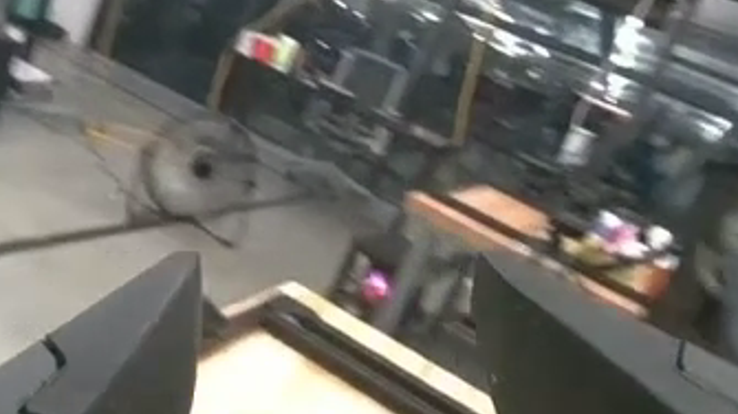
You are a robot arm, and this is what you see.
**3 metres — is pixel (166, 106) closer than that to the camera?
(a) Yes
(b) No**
(b)

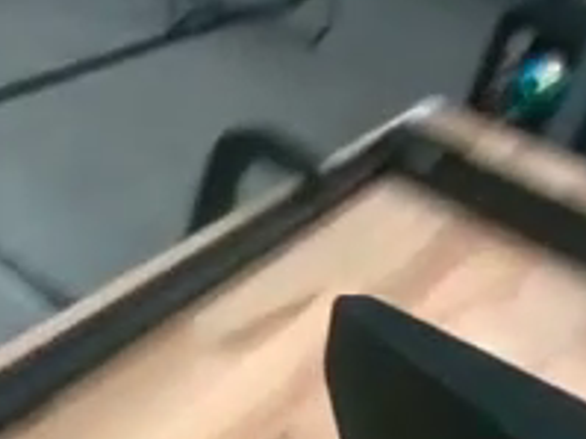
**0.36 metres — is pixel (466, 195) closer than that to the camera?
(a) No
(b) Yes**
(a)

